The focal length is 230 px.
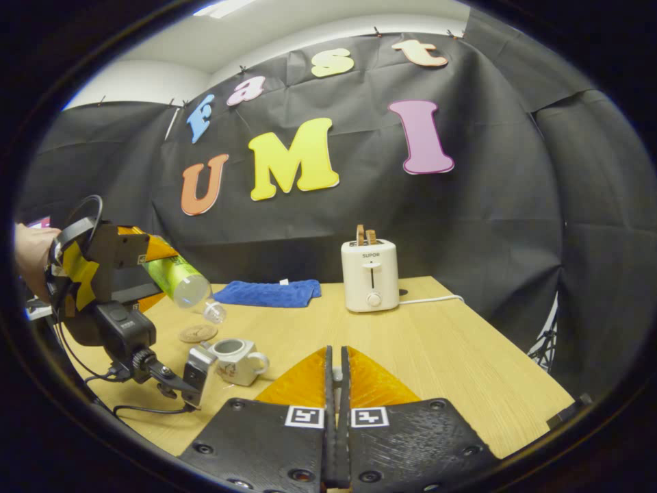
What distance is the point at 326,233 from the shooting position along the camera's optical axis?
2.470 feet

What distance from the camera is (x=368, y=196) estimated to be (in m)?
0.691

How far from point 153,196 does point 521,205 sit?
6.289 ft

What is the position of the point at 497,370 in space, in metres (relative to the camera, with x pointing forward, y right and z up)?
(0.182, 0.219, -0.173)

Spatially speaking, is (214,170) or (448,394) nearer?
(448,394)

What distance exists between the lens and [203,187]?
960mm

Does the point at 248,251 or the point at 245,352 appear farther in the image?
the point at 248,251

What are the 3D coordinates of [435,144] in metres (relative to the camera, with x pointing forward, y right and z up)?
(0.579, 0.325, 0.369)

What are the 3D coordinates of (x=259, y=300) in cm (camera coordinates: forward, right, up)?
(60.4, -19.9, -16.9)

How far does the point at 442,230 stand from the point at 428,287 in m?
0.212

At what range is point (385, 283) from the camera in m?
0.467

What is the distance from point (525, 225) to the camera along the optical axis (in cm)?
50.9

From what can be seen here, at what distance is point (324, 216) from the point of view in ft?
2.455

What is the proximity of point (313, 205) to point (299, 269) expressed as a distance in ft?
0.872

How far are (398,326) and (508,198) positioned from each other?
57.6 centimetres

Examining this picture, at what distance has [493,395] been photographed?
0.140 meters

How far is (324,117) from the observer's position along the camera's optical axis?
0.727 m

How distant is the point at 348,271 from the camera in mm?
491

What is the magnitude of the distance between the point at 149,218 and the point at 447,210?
5.167 ft

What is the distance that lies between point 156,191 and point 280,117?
1024 mm

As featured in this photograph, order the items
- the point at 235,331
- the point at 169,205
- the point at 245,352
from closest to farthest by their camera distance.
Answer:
the point at 245,352
the point at 235,331
the point at 169,205

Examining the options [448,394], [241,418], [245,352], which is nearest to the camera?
[241,418]

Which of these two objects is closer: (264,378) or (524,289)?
(264,378)
